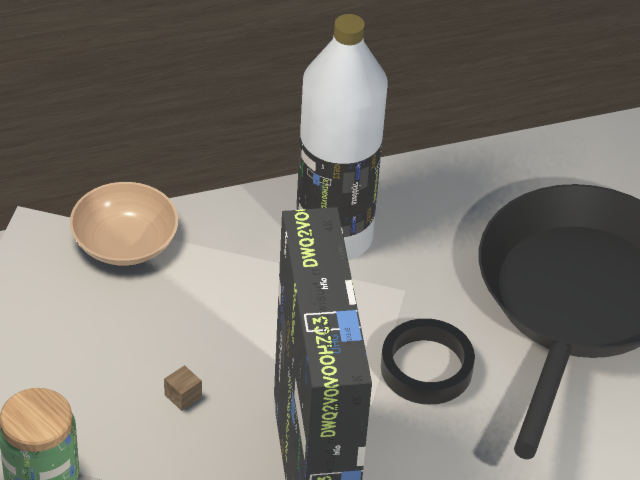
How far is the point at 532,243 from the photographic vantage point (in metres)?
2.211

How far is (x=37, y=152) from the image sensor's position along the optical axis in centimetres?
342.3

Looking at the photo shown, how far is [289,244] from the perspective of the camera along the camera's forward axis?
1.805 m

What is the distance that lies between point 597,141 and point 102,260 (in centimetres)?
61.5

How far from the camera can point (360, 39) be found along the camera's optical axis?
198.8cm

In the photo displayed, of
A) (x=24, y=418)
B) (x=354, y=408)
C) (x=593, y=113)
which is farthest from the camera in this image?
(x=593, y=113)

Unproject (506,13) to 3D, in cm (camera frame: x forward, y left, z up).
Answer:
(373.0, -35.4, 42.9)

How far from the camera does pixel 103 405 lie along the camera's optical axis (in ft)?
6.673

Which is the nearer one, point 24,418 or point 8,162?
point 24,418

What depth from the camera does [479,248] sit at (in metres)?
2.146

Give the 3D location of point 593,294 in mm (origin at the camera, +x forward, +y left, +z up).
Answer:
(2163, -301, -60)

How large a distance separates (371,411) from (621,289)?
1.082ft

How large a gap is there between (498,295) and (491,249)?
0.190 ft

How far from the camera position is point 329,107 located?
2015mm

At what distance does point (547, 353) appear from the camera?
2.108 metres

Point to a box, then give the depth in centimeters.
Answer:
[319, 353], 171.9 centimeters

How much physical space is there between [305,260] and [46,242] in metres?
0.488

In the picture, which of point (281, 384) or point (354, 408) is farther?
point (281, 384)
